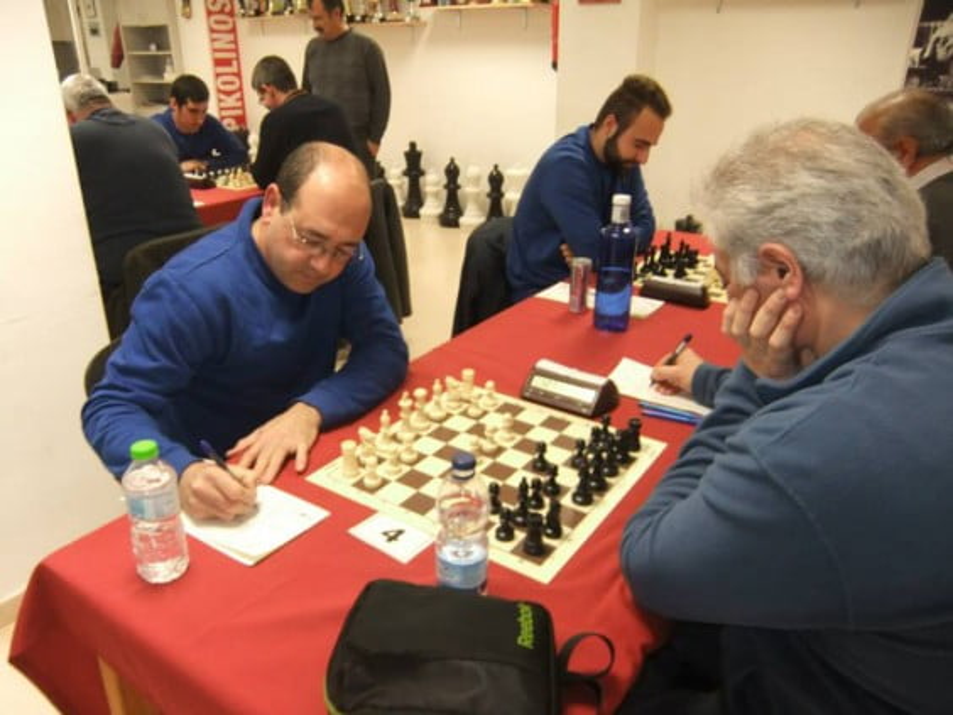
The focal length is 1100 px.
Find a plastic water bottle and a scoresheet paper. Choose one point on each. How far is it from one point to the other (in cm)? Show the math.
Plastic water bottle: pixel (154, 514), depth ≈ 149.3 cm
Scoresheet paper: pixel (259, 526), depth ≈ 159.1 cm
Gap across the image ≈ 12.6 cm
Depth gap = 159.1 − 149.3 = 9.8 cm
Total distance = √(gap across the image² + depth gap²) = √(12.6² + 9.8²) = 16.0 cm
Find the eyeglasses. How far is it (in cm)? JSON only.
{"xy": [325, 247], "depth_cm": 184.4}
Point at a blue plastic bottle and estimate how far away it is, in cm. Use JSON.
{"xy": [615, 269], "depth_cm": 231.0}
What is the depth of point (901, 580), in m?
1.304
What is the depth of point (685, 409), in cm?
193.0
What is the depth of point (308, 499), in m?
1.659
